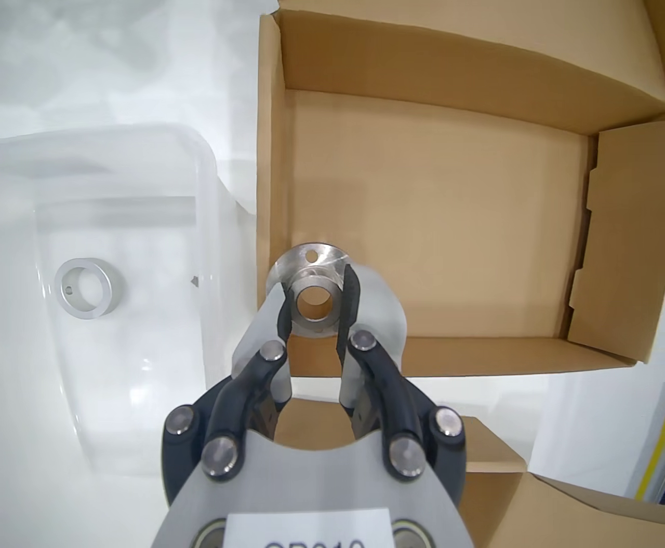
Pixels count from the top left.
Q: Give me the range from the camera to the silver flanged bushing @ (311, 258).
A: Approximately 12.6 cm
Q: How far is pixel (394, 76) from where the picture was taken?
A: Approximately 17.2 cm
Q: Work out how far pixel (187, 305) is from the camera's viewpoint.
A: Approximately 22.1 cm
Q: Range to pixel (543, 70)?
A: Approximately 15.0 cm
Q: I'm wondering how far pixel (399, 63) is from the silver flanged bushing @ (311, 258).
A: Approximately 15.2 cm
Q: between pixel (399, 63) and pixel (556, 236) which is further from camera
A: Pixel (556, 236)
